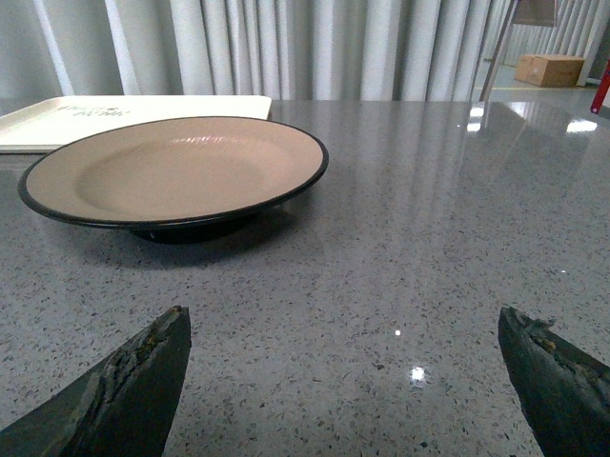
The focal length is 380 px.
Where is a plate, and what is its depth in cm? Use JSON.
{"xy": [172, 171], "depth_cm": 34.9}
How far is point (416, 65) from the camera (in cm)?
68.1
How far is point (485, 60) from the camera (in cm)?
69.7
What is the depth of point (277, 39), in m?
0.652
